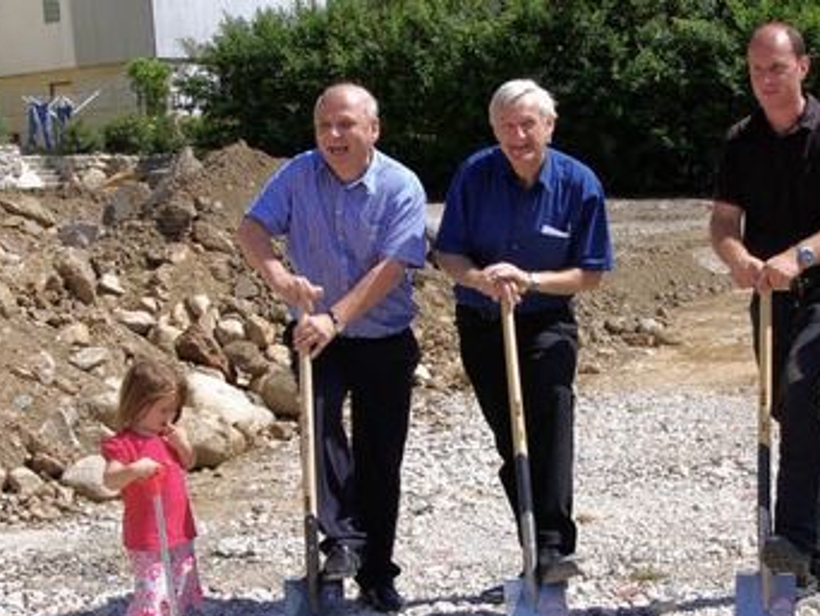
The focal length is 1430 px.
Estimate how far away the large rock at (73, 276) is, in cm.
913.3
